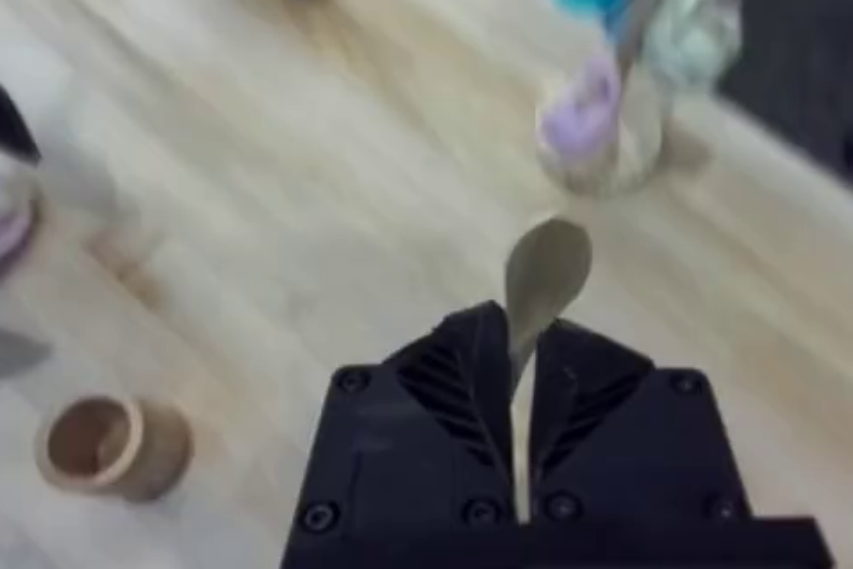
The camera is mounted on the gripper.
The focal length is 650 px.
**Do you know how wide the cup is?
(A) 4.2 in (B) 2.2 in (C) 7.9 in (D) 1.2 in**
B

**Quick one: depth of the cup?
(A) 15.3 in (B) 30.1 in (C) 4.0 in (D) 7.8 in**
A

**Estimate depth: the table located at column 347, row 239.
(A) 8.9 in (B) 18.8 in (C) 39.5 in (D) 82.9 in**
B

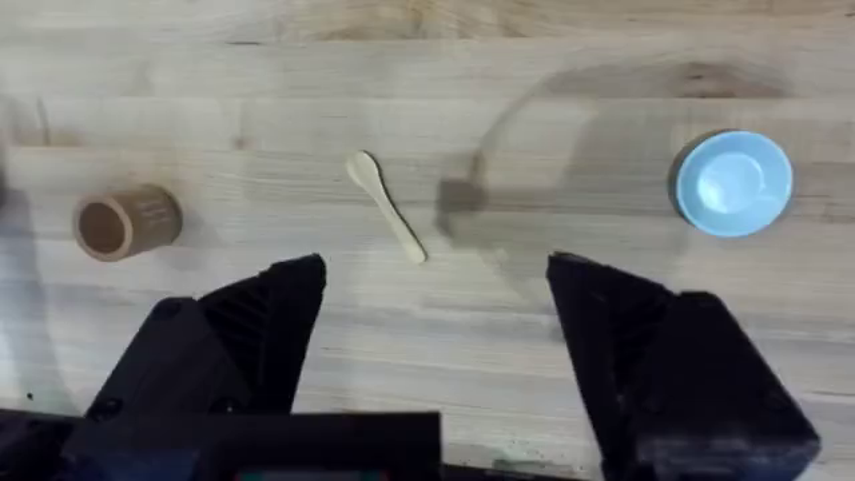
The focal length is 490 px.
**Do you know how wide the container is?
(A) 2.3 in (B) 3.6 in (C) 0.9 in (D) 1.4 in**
A

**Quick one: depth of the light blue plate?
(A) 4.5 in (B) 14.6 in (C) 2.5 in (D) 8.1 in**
B

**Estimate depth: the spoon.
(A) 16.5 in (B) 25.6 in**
A

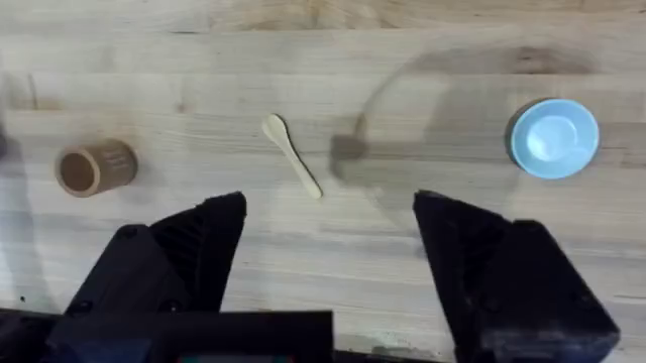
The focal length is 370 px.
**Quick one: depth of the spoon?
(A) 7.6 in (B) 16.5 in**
B

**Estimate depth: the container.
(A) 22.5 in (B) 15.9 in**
B

